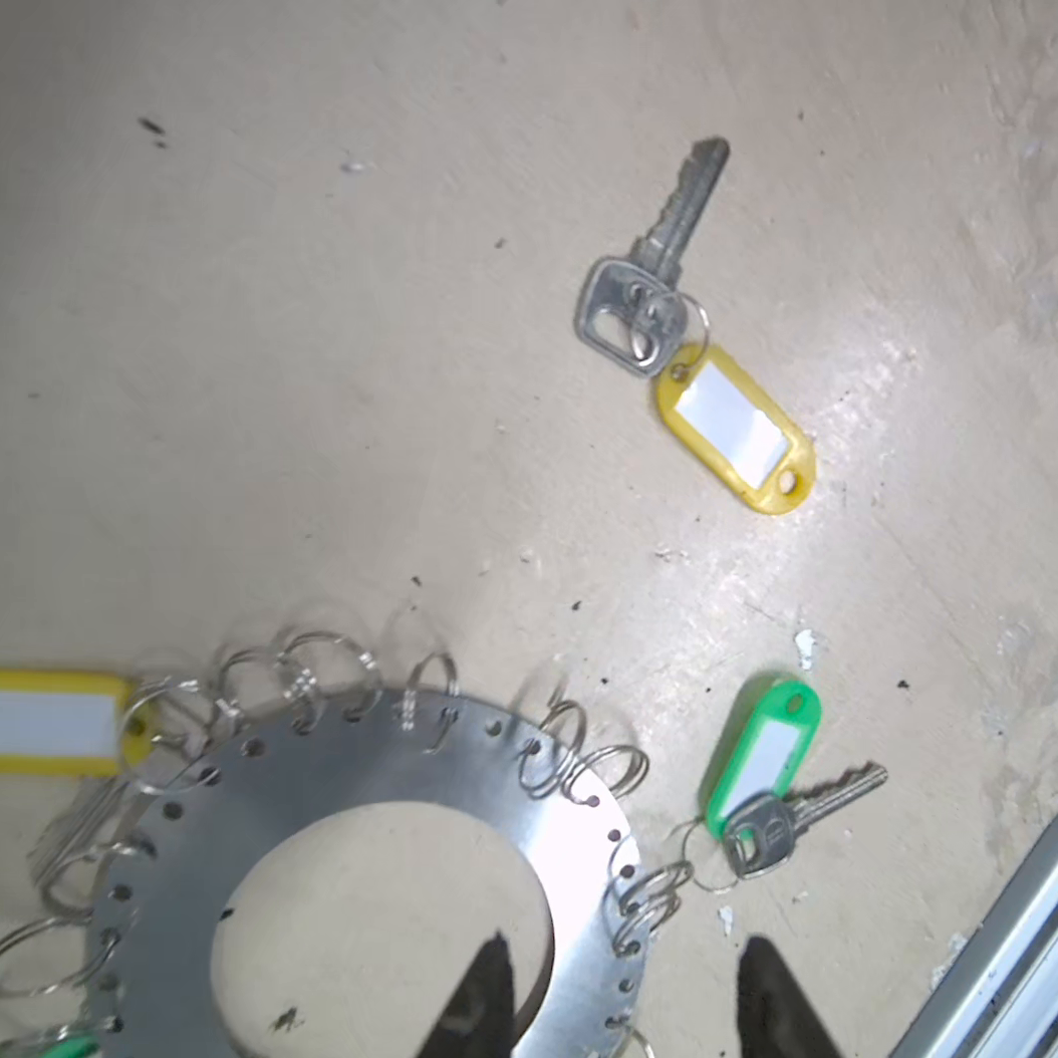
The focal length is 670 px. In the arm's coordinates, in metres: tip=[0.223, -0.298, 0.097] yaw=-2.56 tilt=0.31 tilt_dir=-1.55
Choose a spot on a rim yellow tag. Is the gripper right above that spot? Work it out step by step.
Rim yellow tag: at (11, 719)
Going straight down, the gripper lands at: (562, 717)
Error right in the image ≈ -0.123 m
Error up in the image ≈ 0.010 m
Image right, in the arm's axes = (cos(yaw), sin(yaw)) = (cos(-2.56), sin(-2.56)) = (-0.836, -0.549)
Image up, in the arm's axes = (-sin(yaw), cos(yaw)) = (0.549, -0.836)
Move = error right × image right + error up × image up = -0.123 × (-0.836, -0.549) + 0.010 × (0.549, -0.836) = (0.108, 0.059) m
Goal = tip + move = (0.223, -0.298) + (0.108, 0.059) = (0.331, -0.239) m
Distance to move = √(0.108² + 0.059²) = 0.123 m
Lined up (within 0.02 m)? 0.123 ≥ 0.02, so no
